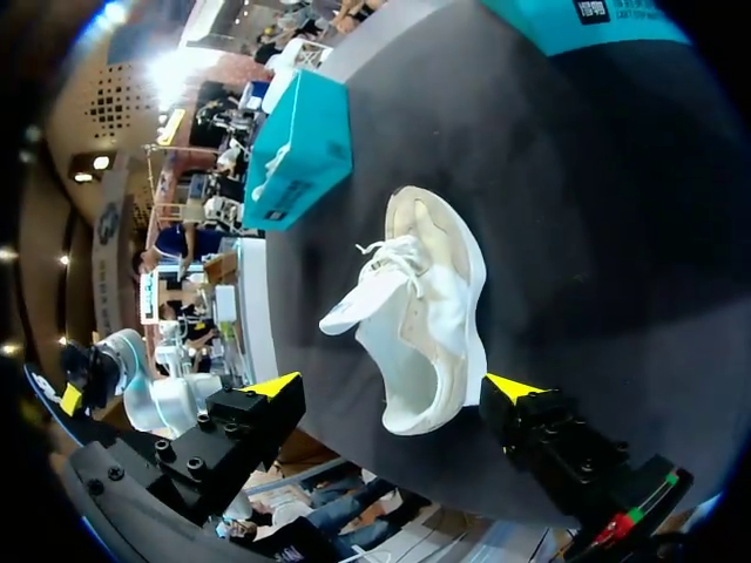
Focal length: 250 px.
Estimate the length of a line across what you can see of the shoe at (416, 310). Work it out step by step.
Actual size ≈ 16.0 cm
Edge pixels: (363, 346), (485, 266)
Size in pixels = √((485 − 363)² + (346 − 266)²) = 146 px
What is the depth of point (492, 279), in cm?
26.8
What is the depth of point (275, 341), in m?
0.814
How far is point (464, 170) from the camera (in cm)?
28.5
